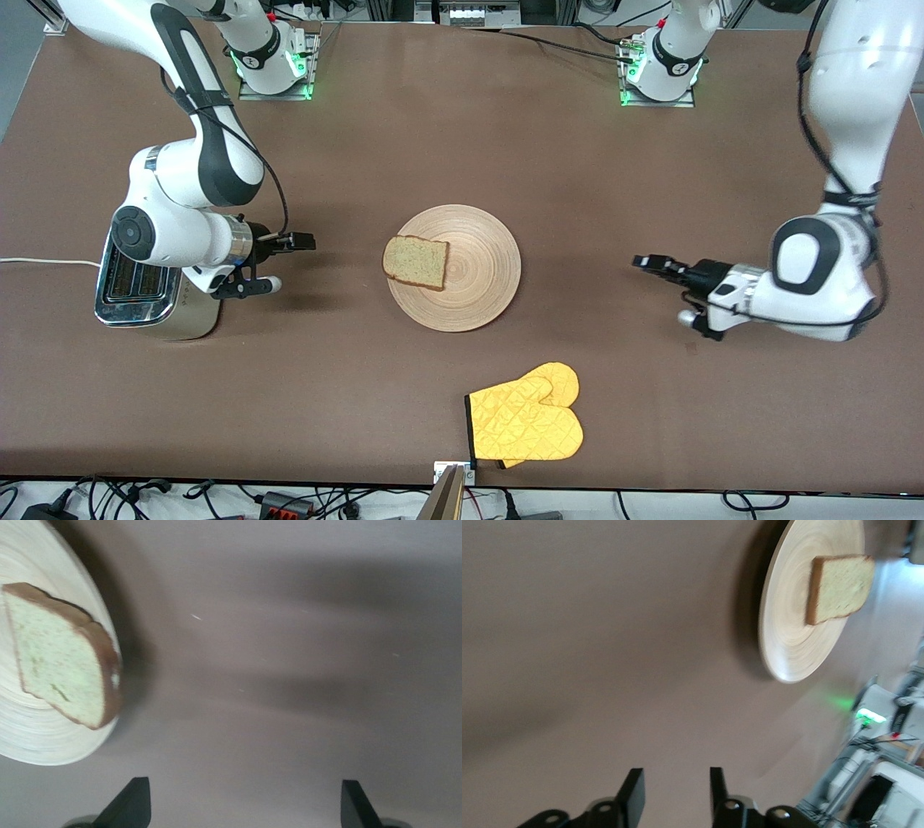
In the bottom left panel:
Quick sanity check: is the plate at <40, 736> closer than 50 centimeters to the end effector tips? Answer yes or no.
Yes
